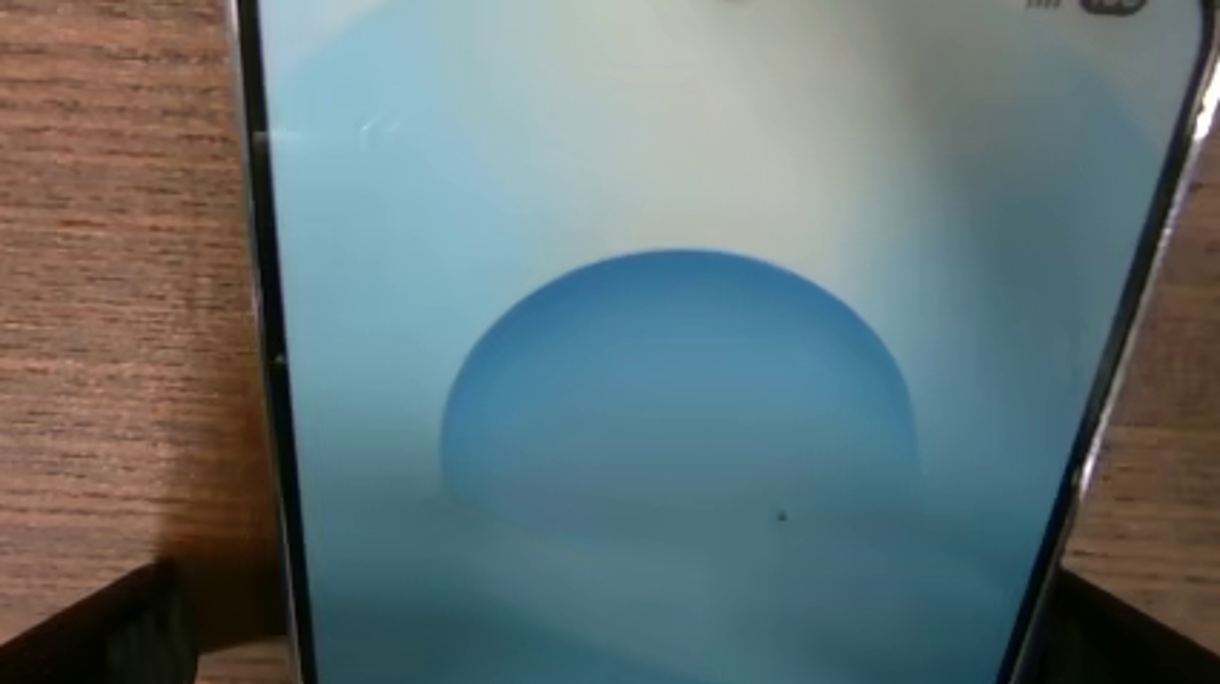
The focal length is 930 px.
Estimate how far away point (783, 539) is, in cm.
8.3
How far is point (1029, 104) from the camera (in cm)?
6.9
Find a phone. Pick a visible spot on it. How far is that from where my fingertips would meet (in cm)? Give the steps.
Where the fingertips would meet: at (599, 612), depth ≈ 9.5 cm
Phone: at (717, 153), depth ≈ 7.0 cm
Forward = object depth − fingertip depth = 7.0 − 9.5 = -2.5 cm
Right of the fingertips ≈ 0.9 cm
Down from the fingertips ≈ -4.3 cm
Distance = √(forward² + right² + down²) = √((-2.5)² + 0.9² + (-4.3)²) = 5.1 cm
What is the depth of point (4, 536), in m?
0.093
